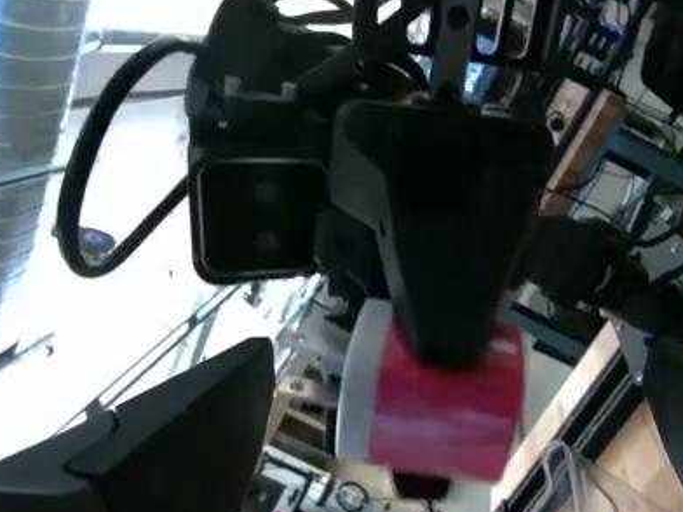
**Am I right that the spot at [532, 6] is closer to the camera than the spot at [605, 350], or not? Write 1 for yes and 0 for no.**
1

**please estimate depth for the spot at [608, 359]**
60.3 centimeters

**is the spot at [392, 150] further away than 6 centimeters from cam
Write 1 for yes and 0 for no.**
1

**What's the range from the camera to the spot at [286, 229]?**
20.7 centimeters

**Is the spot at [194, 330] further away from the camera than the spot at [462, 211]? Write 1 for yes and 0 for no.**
1

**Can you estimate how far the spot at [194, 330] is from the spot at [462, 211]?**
458.1 centimeters

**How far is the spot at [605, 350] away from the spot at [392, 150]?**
58.9 centimeters

